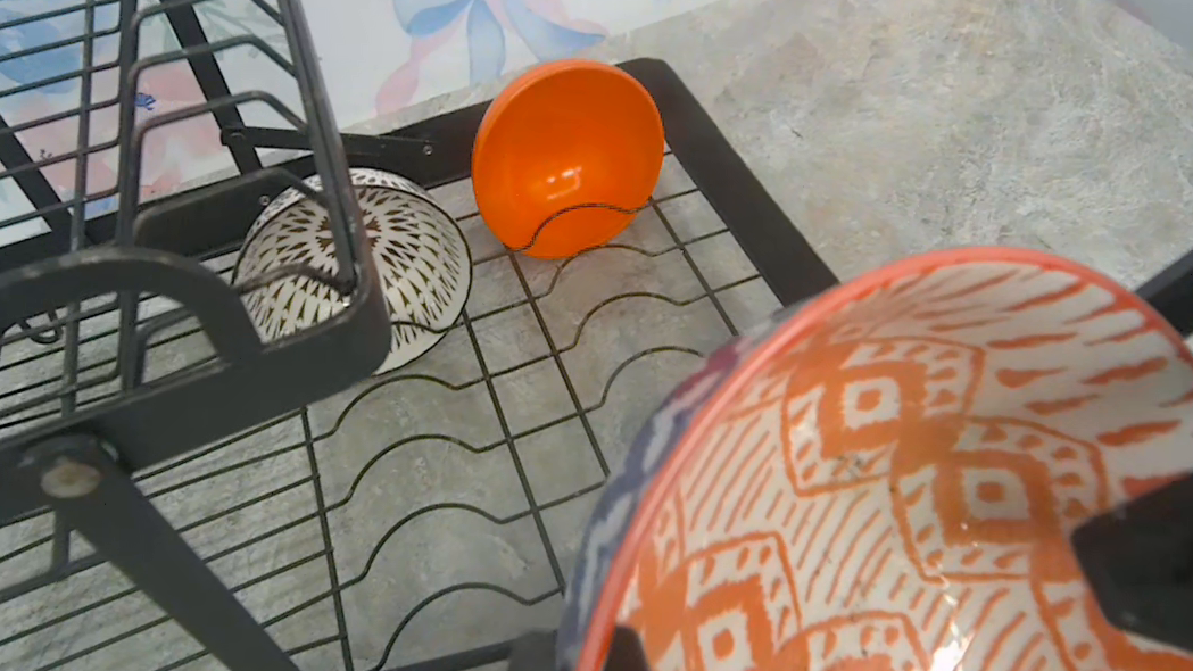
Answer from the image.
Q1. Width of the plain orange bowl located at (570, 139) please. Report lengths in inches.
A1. I'd put it at 4.4 in.

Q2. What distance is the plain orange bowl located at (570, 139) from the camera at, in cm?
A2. Roughly 43.6 cm.

